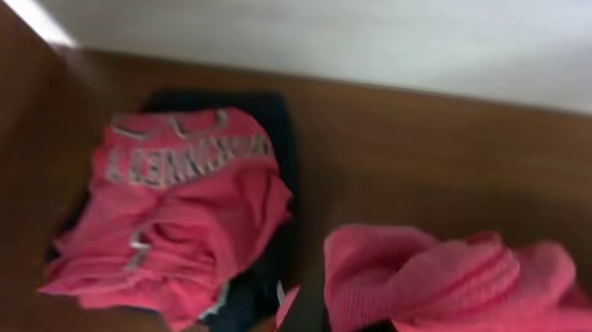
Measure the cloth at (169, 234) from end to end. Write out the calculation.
Actual size ~ 23.6 cm
Edge pixels: (139, 306), (224, 109)
Size in the image = sqrt((224 - 139)**2 + (306 - 109)**2) = 215 px
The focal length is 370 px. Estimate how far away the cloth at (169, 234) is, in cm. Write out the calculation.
Distance from the camera = focal length * actual size / size in the image = 370 * 23.6 / 215 = 40.6 cm
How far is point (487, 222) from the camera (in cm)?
47.7
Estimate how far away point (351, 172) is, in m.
0.52
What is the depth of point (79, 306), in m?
0.44
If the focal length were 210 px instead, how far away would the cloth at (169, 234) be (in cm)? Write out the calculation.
Distance from the camera = focal length * actual size / size in the image = 210 * 23.6 / 215 = 23.1 cm
